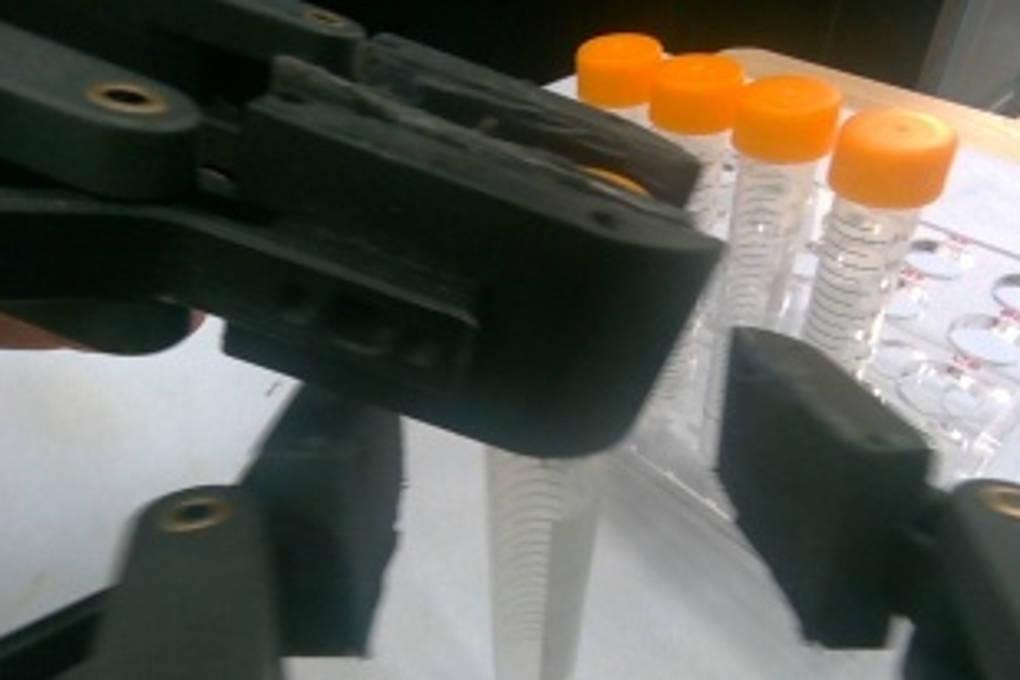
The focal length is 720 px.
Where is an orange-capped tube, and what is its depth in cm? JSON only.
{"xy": [622, 54], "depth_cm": 17.1}
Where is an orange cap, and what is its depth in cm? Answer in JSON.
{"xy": [892, 156], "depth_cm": 12.9}
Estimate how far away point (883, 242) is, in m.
0.14
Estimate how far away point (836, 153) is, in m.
0.14
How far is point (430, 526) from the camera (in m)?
0.22
